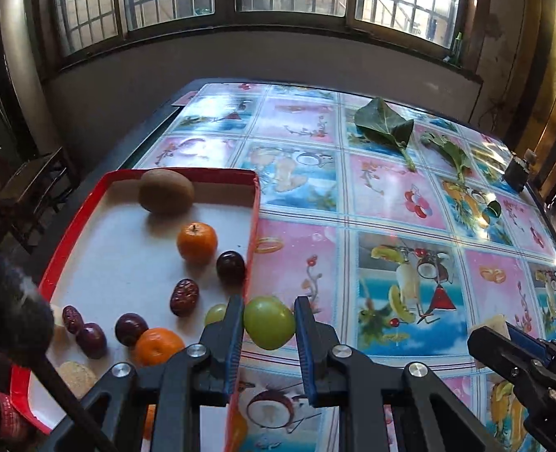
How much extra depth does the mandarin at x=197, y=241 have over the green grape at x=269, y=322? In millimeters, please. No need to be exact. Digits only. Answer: 93
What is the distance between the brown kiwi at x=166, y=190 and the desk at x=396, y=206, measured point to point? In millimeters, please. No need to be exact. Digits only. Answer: 258
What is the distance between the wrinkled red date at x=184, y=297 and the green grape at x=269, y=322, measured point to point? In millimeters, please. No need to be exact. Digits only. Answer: 98
